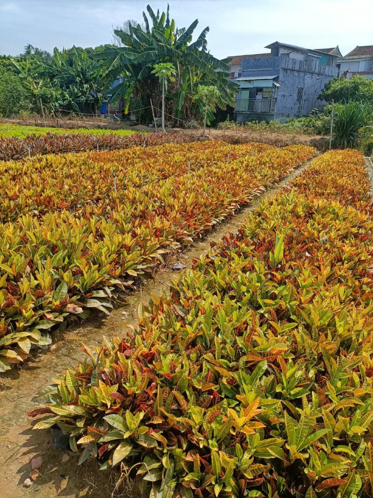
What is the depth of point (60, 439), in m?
2.033
